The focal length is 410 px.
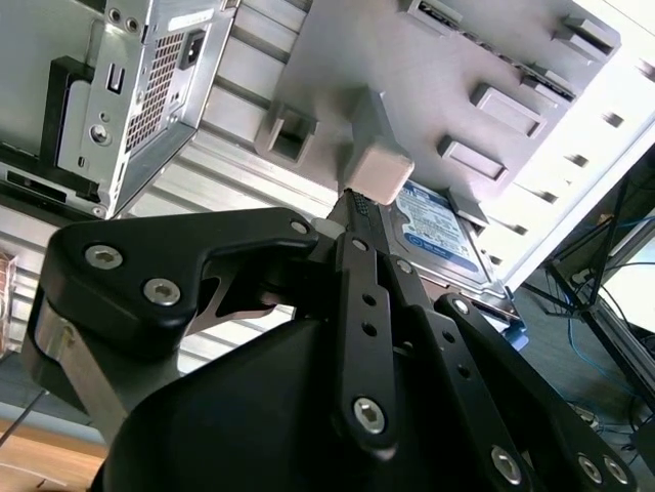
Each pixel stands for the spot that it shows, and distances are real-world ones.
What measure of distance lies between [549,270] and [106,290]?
1.401 metres

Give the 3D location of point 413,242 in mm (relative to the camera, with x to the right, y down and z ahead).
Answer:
(56, -1, 258)

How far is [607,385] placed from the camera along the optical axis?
5.664ft

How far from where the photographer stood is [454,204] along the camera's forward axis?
0.343m

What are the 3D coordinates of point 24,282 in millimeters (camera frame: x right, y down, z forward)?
(-332, 43, 440)

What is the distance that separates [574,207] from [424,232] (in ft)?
0.646

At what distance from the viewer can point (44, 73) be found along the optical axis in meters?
0.173

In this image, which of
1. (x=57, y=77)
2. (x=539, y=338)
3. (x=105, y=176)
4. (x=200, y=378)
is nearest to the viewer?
(x=200, y=378)

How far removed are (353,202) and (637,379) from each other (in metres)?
1.157

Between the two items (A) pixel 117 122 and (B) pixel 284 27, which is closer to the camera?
(A) pixel 117 122

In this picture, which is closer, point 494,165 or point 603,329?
point 494,165

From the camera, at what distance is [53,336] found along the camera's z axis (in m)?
0.078

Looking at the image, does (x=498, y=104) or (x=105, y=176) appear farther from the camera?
(x=498, y=104)

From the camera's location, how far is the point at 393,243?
0.245m

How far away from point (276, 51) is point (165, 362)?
0.292 m

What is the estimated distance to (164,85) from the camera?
25.3 cm

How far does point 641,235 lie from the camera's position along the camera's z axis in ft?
3.875

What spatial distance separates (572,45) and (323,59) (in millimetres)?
179

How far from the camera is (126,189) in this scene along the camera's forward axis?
9.01 inches

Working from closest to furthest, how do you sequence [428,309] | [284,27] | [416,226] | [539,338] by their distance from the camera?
[428,309], [416,226], [284,27], [539,338]

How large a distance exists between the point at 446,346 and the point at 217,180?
320 mm

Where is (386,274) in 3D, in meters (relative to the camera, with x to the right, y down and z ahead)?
(0.018, 0.009, 0.119)

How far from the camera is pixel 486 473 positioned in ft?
0.204
